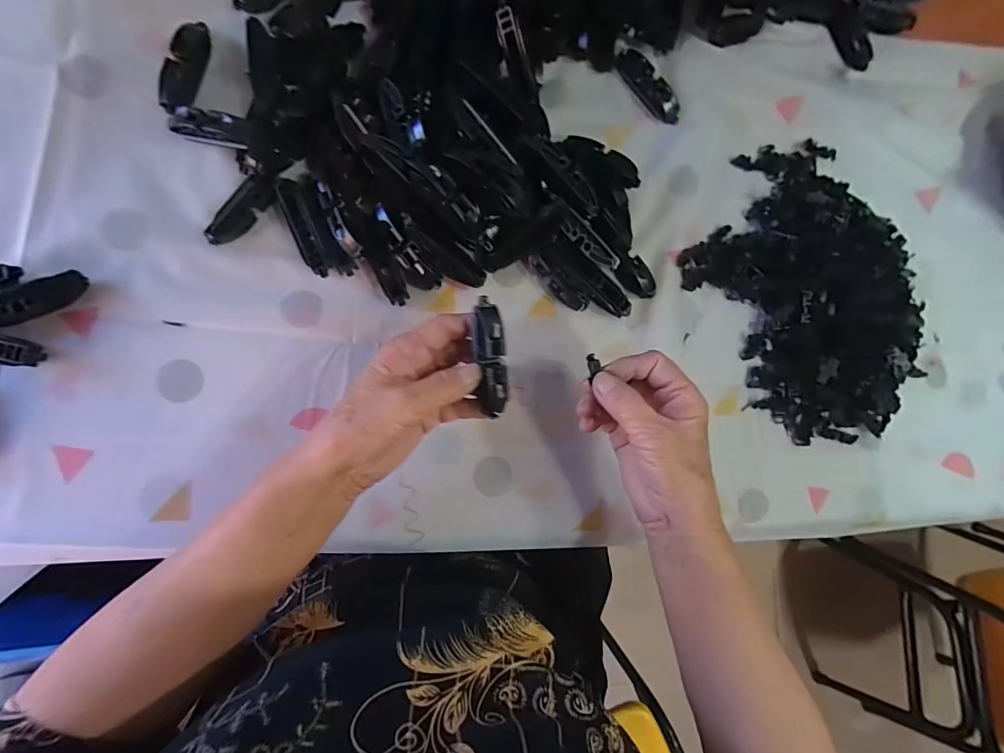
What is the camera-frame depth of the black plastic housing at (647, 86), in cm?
40.8
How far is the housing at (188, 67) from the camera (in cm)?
33.7
